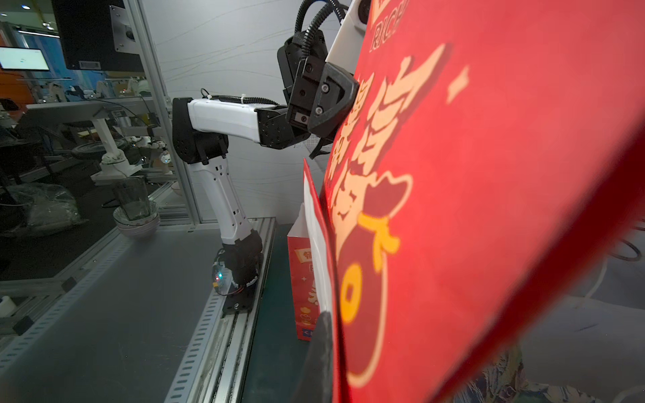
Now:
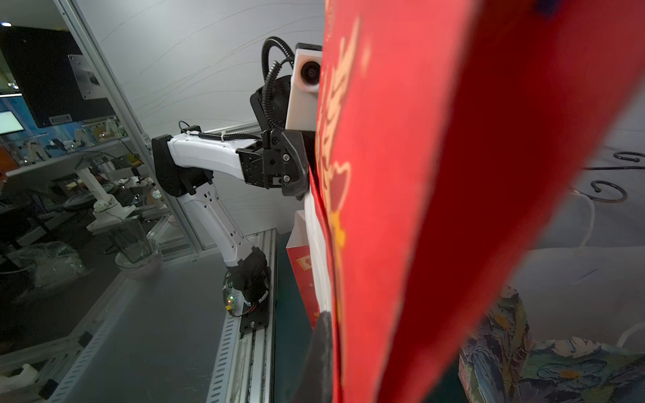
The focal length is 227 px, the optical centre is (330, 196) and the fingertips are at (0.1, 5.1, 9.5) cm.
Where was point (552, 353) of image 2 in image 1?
[542, 398]
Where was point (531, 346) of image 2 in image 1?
[523, 386]
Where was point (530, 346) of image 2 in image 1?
[521, 385]
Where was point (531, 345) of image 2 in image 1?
[523, 385]
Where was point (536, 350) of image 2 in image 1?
[527, 391]
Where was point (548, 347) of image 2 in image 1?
[540, 391]
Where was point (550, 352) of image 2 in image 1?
[541, 396]
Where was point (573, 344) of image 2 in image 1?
[567, 393]
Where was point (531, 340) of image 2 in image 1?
[524, 379]
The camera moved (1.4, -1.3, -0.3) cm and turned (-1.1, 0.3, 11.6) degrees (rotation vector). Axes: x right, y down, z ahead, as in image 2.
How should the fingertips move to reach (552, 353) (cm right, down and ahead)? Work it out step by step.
In image 1: (542, 398)
Lens distortion: small, but non-square pixels can throw off triangulation
Depth by eye ≈ 21.8 cm
Right of the camera ≈ 21.3 cm
Down from the camera ≈ 14.2 cm
From the fingertips = (right, down, depth) − fingertips = (21.3, 14.2, 21.8) − (0.1, 5.1, 9.5) = (21.2, 9.1, 12.3) cm
If I closed now, would that point be between the fingertips? no
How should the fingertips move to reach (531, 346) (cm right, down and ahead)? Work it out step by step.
In image 1: (523, 386)
Lens distortion: small, but non-square pixels can throw off triangulation
Depth by eye ≈ 22.1 cm
Right of the camera ≈ 19.6 cm
Down from the camera ≈ 13.7 cm
From the fingertips = (right, down, depth) − fingertips = (19.6, 13.7, 22.1) − (0.1, 5.1, 9.5) = (19.5, 8.6, 12.6) cm
If I closed now, would that point be between the fingertips? no
